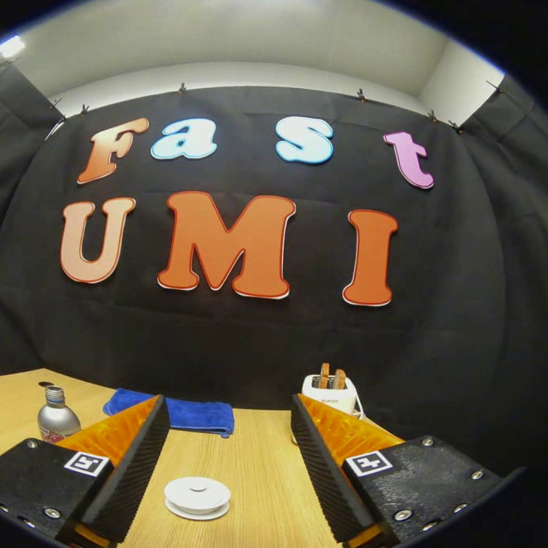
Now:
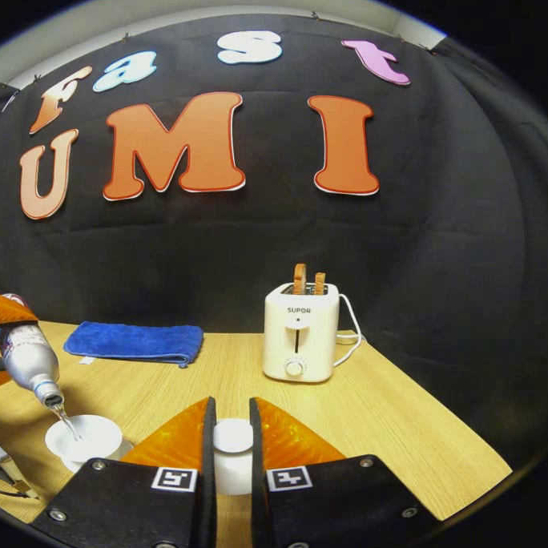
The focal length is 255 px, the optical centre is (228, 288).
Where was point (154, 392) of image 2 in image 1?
[210, 458]
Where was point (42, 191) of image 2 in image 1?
[88, 255]
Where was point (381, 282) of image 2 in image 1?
[382, 373]
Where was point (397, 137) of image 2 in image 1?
[412, 251]
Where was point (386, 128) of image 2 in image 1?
[406, 240]
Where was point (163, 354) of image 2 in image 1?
[207, 426]
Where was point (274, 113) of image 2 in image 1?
[319, 223]
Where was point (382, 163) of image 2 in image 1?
[397, 275]
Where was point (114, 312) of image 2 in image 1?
[148, 383]
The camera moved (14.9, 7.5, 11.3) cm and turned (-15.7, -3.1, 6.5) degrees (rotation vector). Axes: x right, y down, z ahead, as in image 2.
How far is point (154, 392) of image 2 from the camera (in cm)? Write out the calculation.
In image 1: (210, 458)
Lens distortion: too large to triangulate
Depth by eye: about 39.8 cm
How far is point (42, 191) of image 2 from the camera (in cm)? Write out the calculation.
In image 1: (88, 255)
Lens distortion: too large to triangulate
Depth by eye: about 60.0 cm
